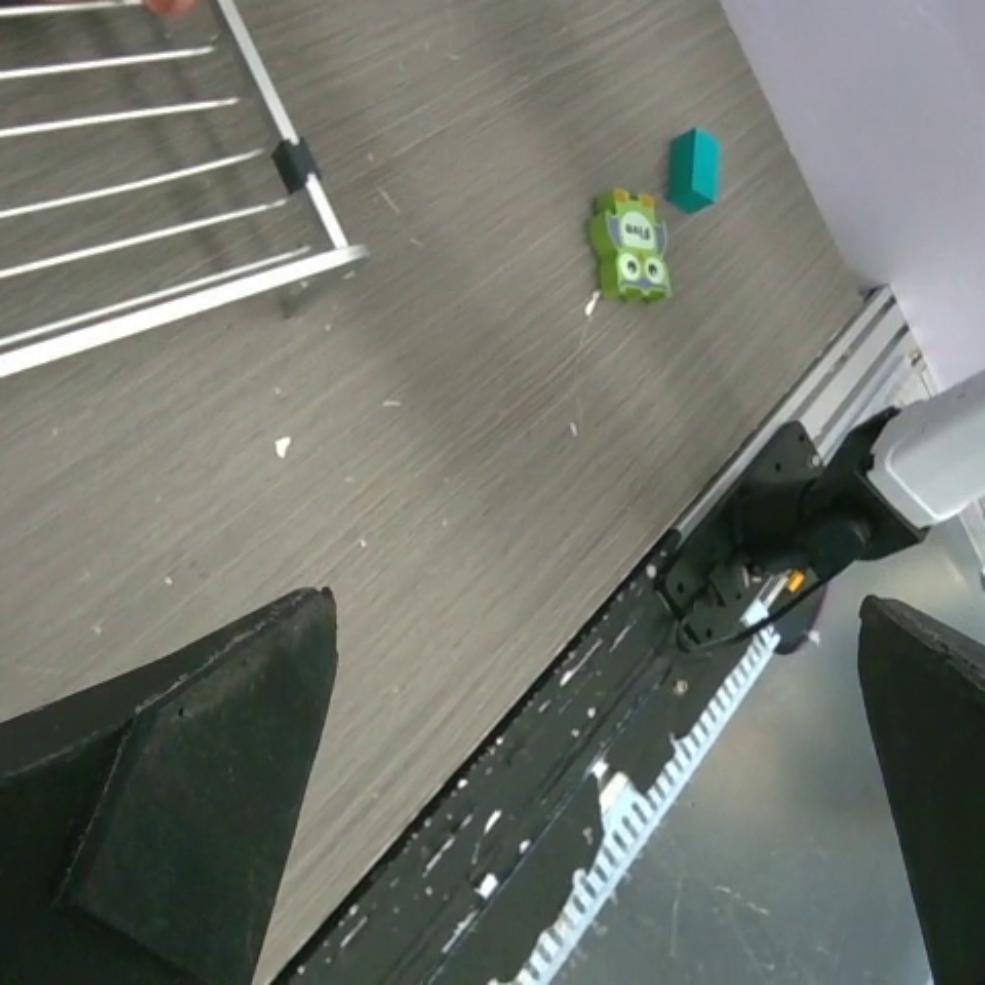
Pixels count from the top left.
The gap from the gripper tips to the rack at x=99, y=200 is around 365 mm.
